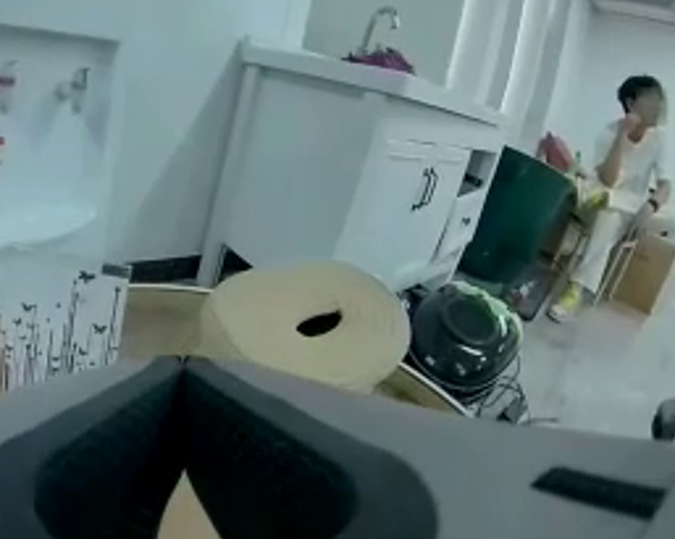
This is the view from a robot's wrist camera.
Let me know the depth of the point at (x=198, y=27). ~853 millimetres
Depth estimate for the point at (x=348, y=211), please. ~913 millimetres
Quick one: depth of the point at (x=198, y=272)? ~1295 millimetres
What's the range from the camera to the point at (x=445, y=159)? ~1178 millimetres
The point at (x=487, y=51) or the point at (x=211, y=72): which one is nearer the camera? The point at (x=211, y=72)
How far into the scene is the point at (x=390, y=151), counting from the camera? ~916 millimetres
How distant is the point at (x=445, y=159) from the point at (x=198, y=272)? ~845 millimetres
